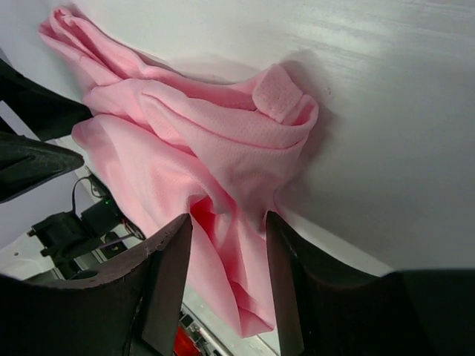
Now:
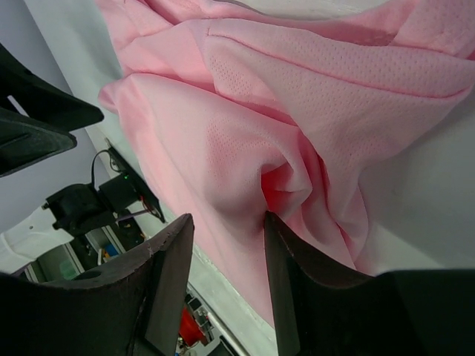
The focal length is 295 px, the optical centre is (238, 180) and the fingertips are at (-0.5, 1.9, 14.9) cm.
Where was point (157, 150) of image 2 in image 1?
[124, 180]
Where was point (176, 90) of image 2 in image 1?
[127, 133]
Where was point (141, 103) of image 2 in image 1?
[106, 139]
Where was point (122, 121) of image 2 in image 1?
[93, 153]
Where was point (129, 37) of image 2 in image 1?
[89, 86]
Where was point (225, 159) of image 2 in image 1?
[166, 190]
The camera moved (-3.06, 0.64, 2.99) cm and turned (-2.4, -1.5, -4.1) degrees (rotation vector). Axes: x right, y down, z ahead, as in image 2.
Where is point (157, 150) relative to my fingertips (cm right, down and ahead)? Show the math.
Match in image 1: (124, 180)
Lens distortion: small
Without the rotation = (124, 180) rotated by (2.4, 1.5, 4.1) degrees = (133, 160)
Shift in x = 133 - 157 = -24 px
Pixels from centre = 133 - 238 = -105 px
Depth = (focal length * move right - pixels from centre * move ahead) / shift = (295 * (-3.06) - (-105) * 2.99) / (-24) = (-902.7 - (-313.95)) / (-24) = -588.75 / (-24) = 24.5 cm
Right of the camera = (x - centre x) * depth / focal length = (157 - 238) * 24.5 / 295 = -6.7 cm
Down from the camera = (y - centre y) * depth / focal length = (150 - 180) * 24.5 / 295 = -2.5 cm
From the fingertips = (right, down, depth) - fingertips = (-6.7, -2.5, 24.5) - (-0.5, 1.9, 14.9) = (-6.2, -4.4, 9.6) cm
Is that point where the fingertips would close? no
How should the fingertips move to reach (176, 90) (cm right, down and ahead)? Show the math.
Match in image 1: (127, 133)
Lens distortion: small
Without the rotation = (127, 133) rotated by (2.4, 1.5, 4.1) degrees = (139, 113)
Shift in x = 139 - 176 = -37 px
Pixels from centre = 139 - 238 = -99 px
Depth = (focal length * move right - pixels from centre * move ahead) / shift = (295 * (-3.06) - (-99) * 2.99) / (-37) = (-902.7 - (-296.01)) / (-37) = -606.69 / (-37) = 16.4 cm
Right of the camera = (x - centre x) * depth / focal length = (176 - 238) * 16.4 / 295 = -3.4 cm
Down from the camera = (y - centre y) * depth / focal length = (90 - 180) * 16.4 / 295 = -5.0 cm
From the fingertips = (right, down, depth) - fingertips = (-3.4, -5.0, 16.4) - (-0.5, 1.9, 14.9) = (-2.9, -6.9, 1.5) cm
Is that point where the fingertips would close? no
